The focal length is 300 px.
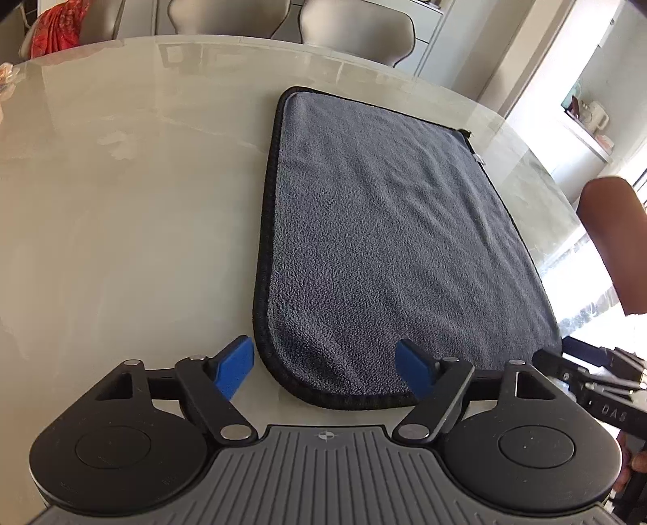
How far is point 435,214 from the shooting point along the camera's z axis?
10.39 inches

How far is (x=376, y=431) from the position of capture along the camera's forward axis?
0.203 ft

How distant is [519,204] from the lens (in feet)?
1.172

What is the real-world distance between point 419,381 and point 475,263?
173 millimetres

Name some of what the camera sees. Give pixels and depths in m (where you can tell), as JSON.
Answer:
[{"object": "pale marbled table", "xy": [121, 242], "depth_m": 0.172}, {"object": "grey towel", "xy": [387, 242], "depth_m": 0.226}, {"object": "brown chair", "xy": [610, 242]}]

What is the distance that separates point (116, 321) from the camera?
0.145 meters

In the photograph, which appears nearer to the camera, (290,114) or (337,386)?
(337,386)

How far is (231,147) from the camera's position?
9.95 inches

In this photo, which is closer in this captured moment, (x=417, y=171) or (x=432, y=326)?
(x=432, y=326)

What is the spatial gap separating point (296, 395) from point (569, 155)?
2.165 m

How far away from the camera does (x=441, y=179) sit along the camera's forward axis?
0.304m

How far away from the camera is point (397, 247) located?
0.226 metres

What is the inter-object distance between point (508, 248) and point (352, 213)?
0.174 metres

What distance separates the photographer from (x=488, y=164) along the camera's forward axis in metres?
0.394

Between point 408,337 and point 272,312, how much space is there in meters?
0.086

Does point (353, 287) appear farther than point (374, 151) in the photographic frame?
No

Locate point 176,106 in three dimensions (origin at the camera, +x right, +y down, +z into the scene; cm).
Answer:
(-16.8, -18.7, 27.4)

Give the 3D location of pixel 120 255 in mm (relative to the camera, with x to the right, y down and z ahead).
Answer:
(-135, -11, 167)
